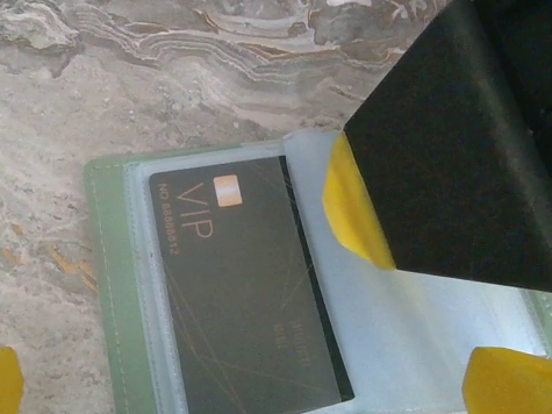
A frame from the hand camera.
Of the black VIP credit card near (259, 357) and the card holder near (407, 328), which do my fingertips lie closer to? the black VIP credit card
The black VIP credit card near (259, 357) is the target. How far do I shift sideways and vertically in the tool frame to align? right 0.6 cm, then down 3.5 cm
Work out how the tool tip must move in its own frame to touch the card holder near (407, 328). right 5.6 cm, then down 3.4 cm, then forward 5.3 cm
